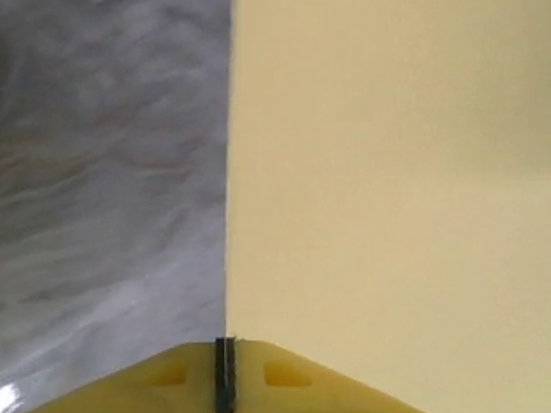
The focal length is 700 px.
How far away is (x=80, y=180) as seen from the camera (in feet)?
0.860

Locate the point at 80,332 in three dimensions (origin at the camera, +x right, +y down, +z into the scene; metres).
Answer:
(-0.073, 0.047, 0.261)

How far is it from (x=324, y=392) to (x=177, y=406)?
16 mm

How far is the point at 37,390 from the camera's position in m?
0.245

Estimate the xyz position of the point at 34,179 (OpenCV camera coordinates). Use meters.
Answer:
(-0.087, -0.010, 0.244)

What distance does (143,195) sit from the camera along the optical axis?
29.1 cm

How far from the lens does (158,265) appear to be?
0.978 ft

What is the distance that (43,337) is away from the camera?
24.7 cm

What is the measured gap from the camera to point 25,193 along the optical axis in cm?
24.1

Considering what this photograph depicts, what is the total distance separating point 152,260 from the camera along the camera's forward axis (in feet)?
0.968

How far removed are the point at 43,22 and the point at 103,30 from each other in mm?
30

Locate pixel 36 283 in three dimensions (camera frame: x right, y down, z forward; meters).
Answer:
(-0.085, 0.027, 0.245)

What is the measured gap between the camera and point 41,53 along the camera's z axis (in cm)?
24.7

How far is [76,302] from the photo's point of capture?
26.0 cm

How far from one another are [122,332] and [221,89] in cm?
12.8
